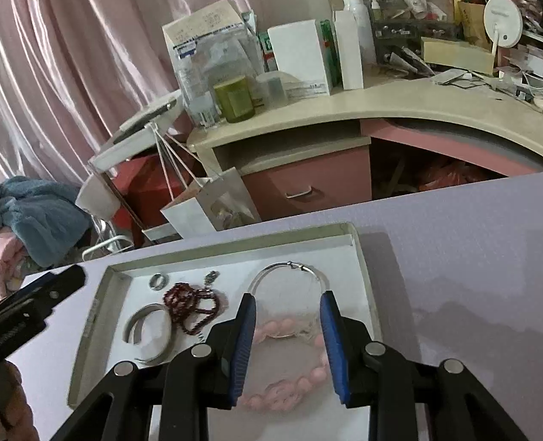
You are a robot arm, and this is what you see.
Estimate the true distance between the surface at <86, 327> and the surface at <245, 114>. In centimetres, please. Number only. 50.7
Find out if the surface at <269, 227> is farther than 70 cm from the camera no
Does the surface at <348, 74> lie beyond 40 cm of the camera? yes
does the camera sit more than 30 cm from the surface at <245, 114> yes
